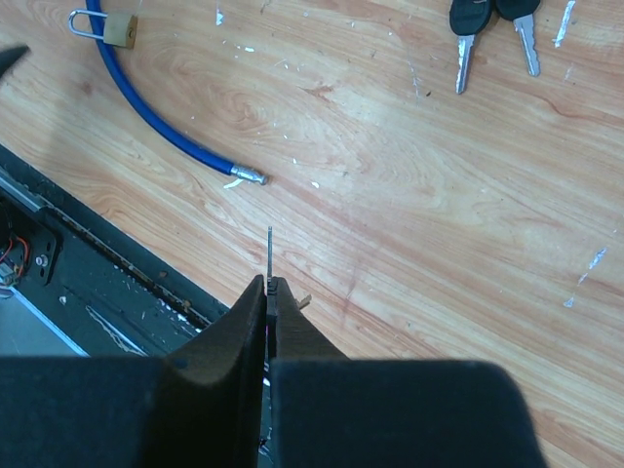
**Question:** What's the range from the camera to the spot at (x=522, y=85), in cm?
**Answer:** 27

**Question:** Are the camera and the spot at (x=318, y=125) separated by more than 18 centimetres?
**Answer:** Yes.

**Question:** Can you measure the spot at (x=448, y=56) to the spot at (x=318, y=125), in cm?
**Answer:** 10

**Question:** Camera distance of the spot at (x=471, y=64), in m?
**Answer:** 0.28

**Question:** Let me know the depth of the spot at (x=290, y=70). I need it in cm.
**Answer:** 33

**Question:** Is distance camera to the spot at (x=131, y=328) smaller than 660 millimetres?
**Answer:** Yes.

